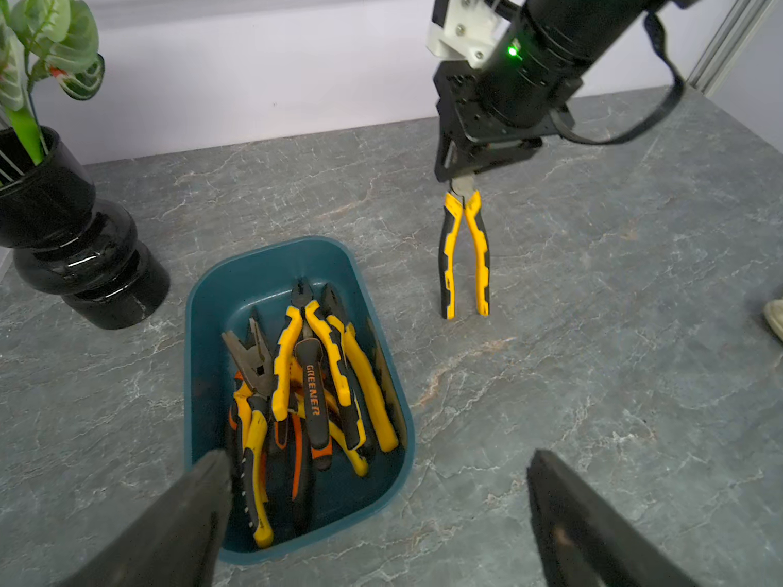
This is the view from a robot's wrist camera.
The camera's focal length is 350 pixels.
**Quick sanity check: is the storage box at (242,291) closer than 20 cm to the end effector tips?**
No

**Should the TCP slide left or right to align with the pliers at (310,386)? Reply in plain English.**
For alignment with the pliers at (310,386), the direction of travel is left.

**If the end effector travels 20 cm straight along where it's pointed, does it stop short of the pliers at (310,386)?**
No

